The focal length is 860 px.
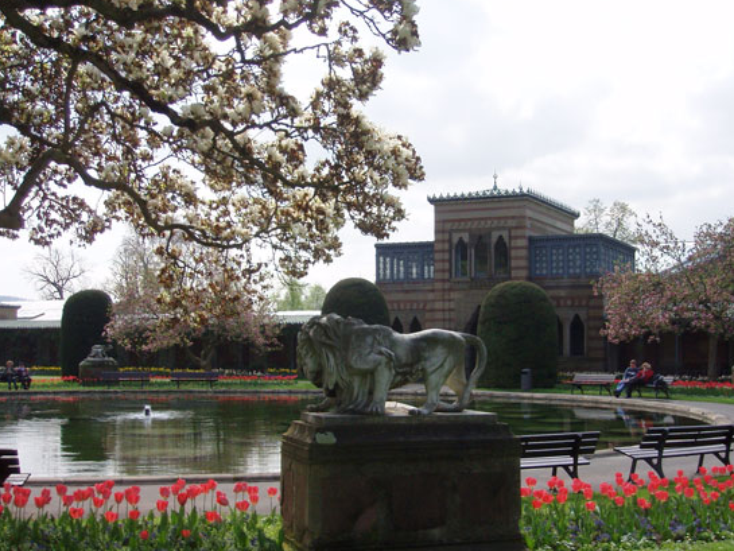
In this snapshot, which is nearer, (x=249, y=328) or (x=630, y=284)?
(x=630, y=284)

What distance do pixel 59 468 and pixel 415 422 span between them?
30.1 ft

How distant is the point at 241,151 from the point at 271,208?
1474 mm

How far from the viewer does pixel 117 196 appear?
11463mm

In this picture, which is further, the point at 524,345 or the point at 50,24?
the point at 524,345

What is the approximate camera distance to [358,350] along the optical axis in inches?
285

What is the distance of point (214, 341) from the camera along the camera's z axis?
145 ft

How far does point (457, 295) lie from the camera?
43909 millimetres

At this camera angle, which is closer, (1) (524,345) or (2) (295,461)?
(2) (295,461)

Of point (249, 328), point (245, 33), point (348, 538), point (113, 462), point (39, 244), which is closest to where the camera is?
point (348, 538)

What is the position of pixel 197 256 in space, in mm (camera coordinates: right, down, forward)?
(-2176, -238, 11177)

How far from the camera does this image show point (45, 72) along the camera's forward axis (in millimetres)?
10435

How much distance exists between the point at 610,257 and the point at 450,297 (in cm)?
828

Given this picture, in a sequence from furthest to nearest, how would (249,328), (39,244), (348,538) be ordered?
(249,328)
(39,244)
(348,538)

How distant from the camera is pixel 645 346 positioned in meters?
39.8

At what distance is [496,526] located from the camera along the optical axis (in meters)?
7.10

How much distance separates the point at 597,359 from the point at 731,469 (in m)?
31.2

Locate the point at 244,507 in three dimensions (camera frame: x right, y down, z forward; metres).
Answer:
(-1.08, 2.05, 7.57)

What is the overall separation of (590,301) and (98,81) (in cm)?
3414

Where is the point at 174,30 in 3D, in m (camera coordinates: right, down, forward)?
(-2.23, -2.85, 10.22)

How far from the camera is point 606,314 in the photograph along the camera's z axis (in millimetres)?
38560

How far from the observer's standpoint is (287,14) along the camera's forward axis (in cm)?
883

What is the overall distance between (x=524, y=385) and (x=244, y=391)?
37.3 feet
